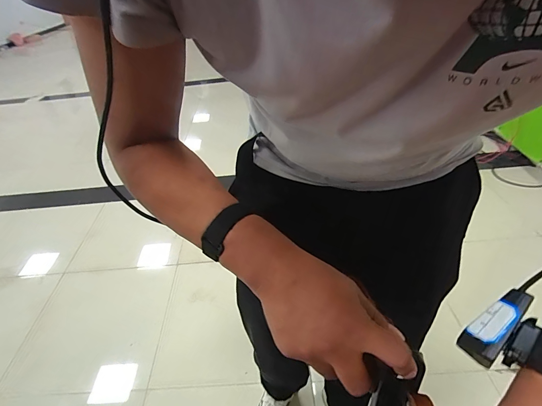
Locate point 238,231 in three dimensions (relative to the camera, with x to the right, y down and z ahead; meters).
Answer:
(-0.033, 0.029, 0.320)

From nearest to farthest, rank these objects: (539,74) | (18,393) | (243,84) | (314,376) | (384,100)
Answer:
1. (539,74)
2. (384,100)
3. (243,84)
4. (314,376)
5. (18,393)

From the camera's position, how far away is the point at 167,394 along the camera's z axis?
110.5cm

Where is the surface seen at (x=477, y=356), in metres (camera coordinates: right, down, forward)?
(0.178, 0.134, 0.285)

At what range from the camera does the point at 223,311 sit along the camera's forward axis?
1.34 metres

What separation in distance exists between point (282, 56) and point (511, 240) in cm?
223.5

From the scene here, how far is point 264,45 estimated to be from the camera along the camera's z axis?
250 mm

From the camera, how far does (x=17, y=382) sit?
3.976ft

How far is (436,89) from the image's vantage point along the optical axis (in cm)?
25.0

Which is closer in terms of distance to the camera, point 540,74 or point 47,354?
point 540,74

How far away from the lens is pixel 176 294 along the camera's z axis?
4.736 feet

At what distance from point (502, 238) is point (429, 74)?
217.4 cm

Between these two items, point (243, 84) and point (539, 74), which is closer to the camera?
point (539, 74)

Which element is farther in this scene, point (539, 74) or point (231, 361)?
point (231, 361)

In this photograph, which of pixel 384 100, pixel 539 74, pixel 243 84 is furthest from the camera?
pixel 243 84

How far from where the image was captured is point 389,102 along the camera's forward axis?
0.27 metres

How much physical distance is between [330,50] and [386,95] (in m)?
0.07

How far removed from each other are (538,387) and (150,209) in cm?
37.4

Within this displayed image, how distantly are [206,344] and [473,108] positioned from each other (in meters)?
1.24

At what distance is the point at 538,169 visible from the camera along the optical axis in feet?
6.50

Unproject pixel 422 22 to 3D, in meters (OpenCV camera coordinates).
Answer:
(0.092, -0.110, 0.199)

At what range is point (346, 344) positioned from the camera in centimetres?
27.8

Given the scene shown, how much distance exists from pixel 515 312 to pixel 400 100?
0.661 ft
